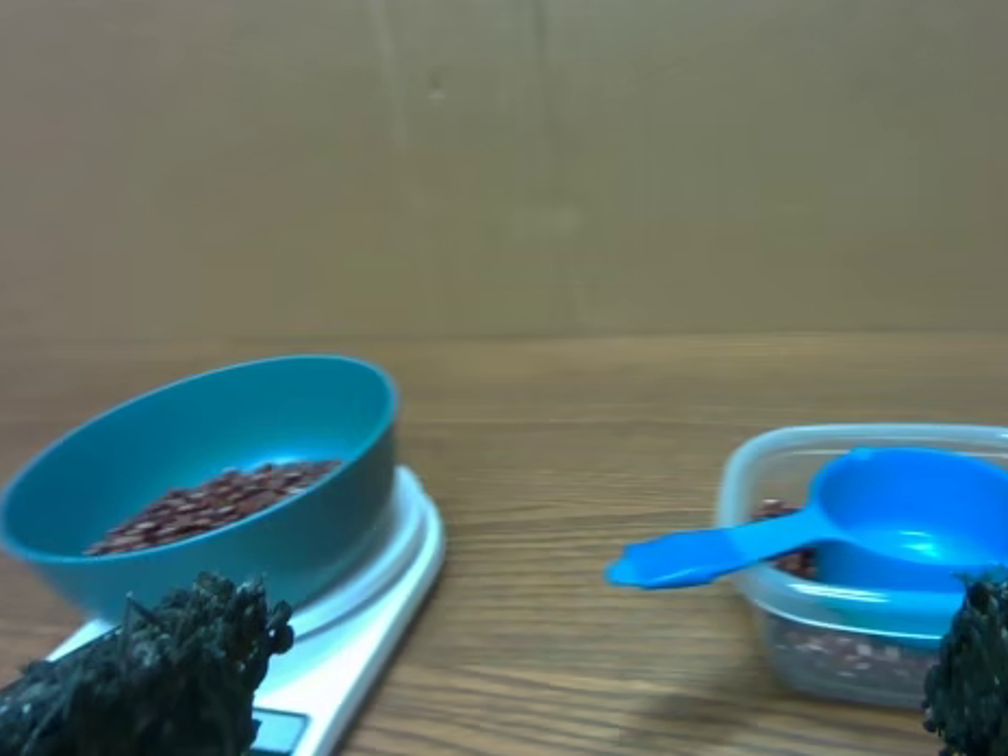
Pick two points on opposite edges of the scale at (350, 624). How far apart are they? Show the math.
Real size ≈ 4.0 cm
Edge pixels: (313, 602), (392, 648)
Apparent size = √((392 - 313)² + (648 - 602)²) = 91 px
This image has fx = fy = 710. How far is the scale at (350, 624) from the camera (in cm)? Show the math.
Depth = focal length × real size / apparent size = 710 × 4.0 / 91 = 31.2 cm
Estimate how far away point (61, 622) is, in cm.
37.0
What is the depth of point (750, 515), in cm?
30.6
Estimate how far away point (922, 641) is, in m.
0.238
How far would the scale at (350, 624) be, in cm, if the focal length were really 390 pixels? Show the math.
Depth = focal length × real size / apparent size = 390 × 4.0 / 91 = 17.1 cm
